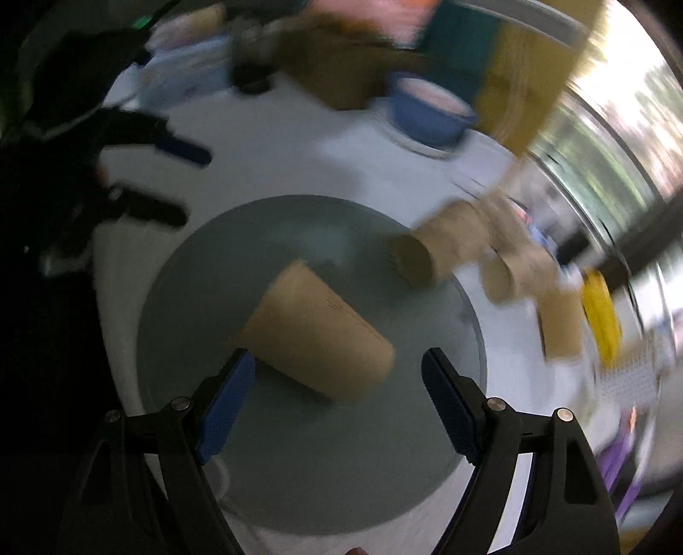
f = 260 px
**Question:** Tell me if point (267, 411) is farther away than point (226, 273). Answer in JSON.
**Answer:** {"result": false}

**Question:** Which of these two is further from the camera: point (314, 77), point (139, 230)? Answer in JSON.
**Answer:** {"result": "point (314, 77)"}

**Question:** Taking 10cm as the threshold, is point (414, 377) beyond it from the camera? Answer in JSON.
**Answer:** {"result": true}

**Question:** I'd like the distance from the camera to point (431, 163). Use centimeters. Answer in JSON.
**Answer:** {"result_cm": 36.7}

